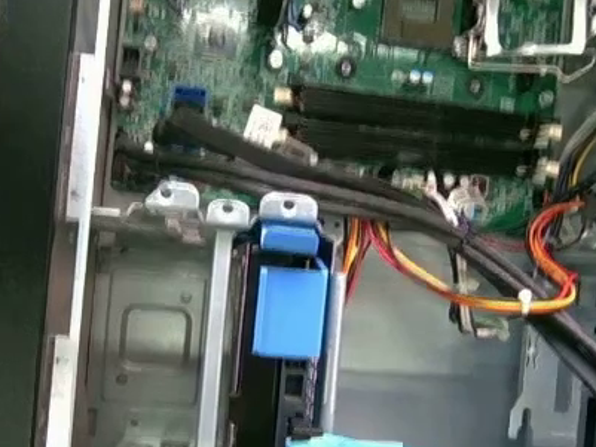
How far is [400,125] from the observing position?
0.329 metres

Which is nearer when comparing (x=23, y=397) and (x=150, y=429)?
(x=23, y=397)

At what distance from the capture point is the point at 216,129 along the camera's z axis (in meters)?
0.252

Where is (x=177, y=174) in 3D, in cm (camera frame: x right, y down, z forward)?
(-5.2, -2.1, 25.5)

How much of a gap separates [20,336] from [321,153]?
201mm

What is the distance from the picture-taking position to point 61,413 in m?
0.154

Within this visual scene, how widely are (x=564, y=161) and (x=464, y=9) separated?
103 millimetres

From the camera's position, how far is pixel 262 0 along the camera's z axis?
0.276 m

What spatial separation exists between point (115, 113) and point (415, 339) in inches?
8.27

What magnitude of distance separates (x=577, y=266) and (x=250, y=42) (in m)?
0.209

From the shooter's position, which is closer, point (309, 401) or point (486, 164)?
point (309, 401)

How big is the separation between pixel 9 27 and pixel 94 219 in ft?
0.185

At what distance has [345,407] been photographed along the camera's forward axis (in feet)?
1.098

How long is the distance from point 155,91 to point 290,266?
17.2 centimetres

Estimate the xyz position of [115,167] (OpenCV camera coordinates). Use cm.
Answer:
(-9.3, -2.8, 30.0)

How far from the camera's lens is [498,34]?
1.124 ft

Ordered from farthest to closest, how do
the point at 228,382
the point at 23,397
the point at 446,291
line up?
the point at 446,291 → the point at 228,382 → the point at 23,397

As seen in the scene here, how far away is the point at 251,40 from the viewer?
322 millimetres

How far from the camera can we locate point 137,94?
31.0 centimetres

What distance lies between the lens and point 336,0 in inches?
13.07

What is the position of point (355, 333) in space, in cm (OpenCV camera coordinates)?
(3.3, 6.4, 33.9)

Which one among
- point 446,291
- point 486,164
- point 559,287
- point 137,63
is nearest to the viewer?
point 446,291

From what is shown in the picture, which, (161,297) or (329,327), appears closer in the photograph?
(329,327)
